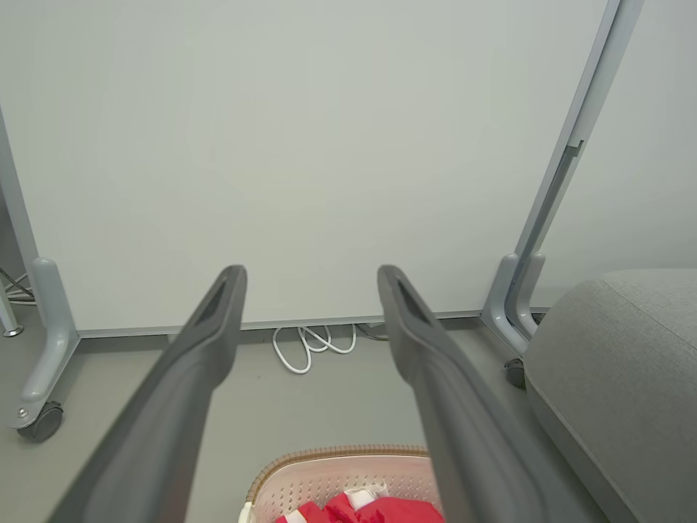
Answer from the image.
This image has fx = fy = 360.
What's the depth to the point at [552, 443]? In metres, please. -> 0.696 m.
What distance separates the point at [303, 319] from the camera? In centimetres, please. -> 78.1 cm.
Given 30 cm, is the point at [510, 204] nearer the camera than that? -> No.
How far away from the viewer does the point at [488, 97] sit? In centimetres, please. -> 63.2 cm.
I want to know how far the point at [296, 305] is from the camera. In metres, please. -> 0.756 m.
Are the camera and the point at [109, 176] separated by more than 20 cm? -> Yes.
